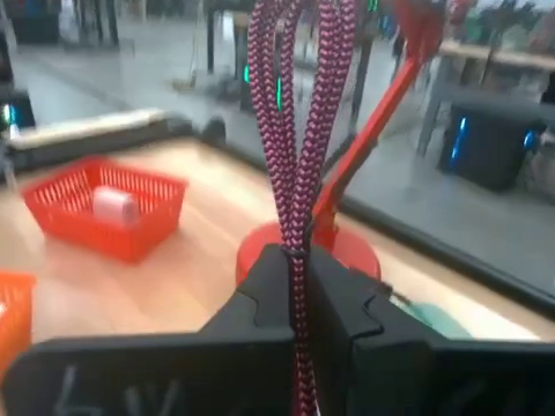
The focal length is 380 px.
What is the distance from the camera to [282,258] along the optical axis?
9.3cm

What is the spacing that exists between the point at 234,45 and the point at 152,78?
0.999 metres

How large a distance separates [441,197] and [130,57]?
166.52 inches

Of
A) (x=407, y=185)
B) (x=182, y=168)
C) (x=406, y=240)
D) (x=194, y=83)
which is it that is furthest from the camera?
(x=194, y=83)

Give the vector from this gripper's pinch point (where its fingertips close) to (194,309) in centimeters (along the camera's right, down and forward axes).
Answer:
(-8.4, 7.6, 23.6)

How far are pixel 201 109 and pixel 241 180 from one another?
312.7cm

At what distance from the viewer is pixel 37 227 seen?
17.07 inches

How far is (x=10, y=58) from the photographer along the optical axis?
1.227ft

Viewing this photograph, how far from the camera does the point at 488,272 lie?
0.412 meters

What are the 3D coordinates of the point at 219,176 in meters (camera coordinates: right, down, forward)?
(-0.093, -0.050, 0.593)

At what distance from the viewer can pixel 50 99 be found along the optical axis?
3210 mm

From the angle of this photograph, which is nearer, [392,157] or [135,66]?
[392,157]

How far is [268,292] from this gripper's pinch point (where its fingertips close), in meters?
0.037

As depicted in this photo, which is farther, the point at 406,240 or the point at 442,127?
the point at 442,127

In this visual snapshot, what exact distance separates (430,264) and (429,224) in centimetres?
180.0

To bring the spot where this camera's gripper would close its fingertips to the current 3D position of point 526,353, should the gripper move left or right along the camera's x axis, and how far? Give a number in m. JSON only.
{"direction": "right", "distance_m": 0.017}

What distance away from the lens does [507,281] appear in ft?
1.316

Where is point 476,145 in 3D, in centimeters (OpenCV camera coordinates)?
(132.1, -41.8, 252.5)

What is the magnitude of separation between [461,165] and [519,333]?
2536mm

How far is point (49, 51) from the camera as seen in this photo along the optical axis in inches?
180.18

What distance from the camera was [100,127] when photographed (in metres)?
0.695

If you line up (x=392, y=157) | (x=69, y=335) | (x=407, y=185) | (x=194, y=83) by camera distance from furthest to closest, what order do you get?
(x=194, y=83)
(x=392, y=157)
(x=407, y=185)
(x=69, y=335)

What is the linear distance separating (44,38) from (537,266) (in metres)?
5.426

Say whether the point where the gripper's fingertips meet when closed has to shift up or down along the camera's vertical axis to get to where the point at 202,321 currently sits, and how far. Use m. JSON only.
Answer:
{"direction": "down", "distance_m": 0.084}

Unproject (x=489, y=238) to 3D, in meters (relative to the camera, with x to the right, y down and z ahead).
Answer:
(1.123, 0.162, 2.021)

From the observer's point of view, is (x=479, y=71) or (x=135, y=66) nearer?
(x=479, y=71)

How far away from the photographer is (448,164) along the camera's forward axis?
272.5 cm
